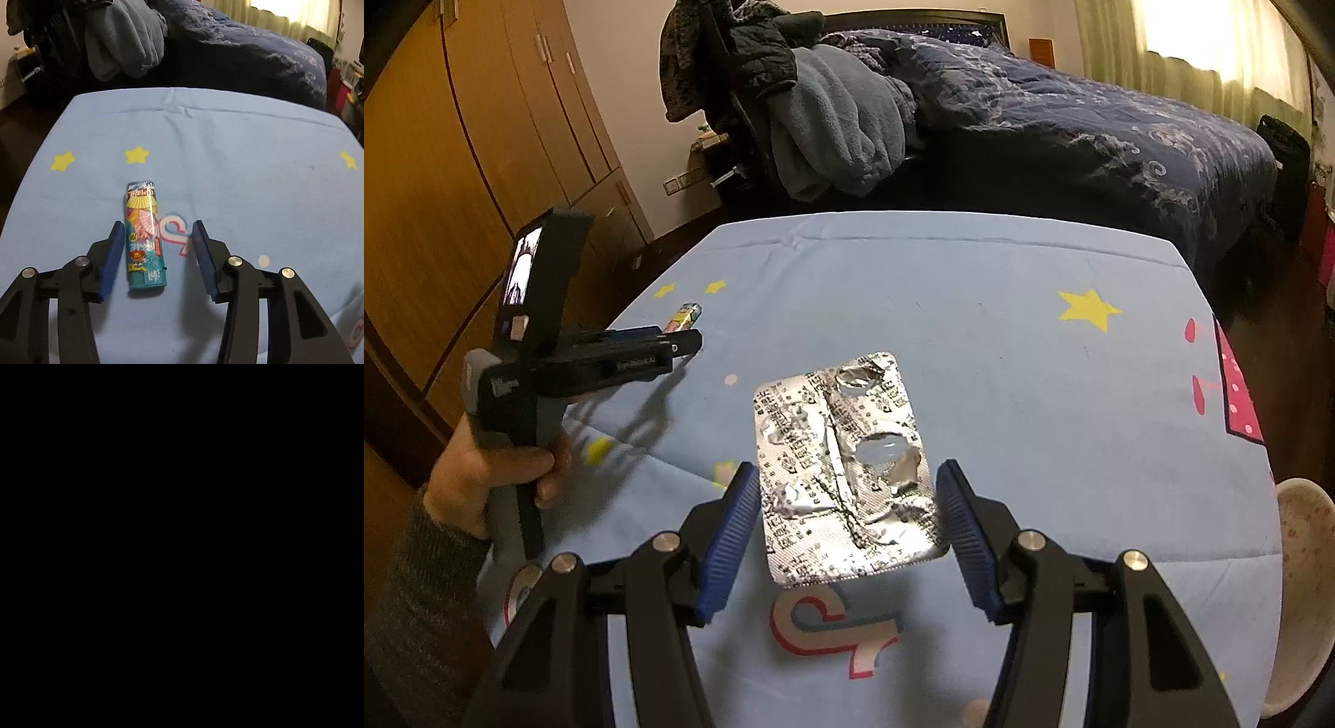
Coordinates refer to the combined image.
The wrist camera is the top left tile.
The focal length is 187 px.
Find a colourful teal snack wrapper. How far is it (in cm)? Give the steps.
Position in the image: (144, 236)
Edges: (126, 237), (160, 234)
Size in the image = sqrt((160 - 126)^2 + (237 - 234)^2) = 34 px
Actual size ≈ 2.2 cm
Distance = focal length * actual size / size in the image = 187 * 2.2 / 34 = 12.1 cm
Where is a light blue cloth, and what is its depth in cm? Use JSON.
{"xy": [251, 158], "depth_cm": 17.2}
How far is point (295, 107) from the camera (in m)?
0.26
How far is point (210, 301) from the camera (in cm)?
9.6
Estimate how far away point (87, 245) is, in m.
0.12
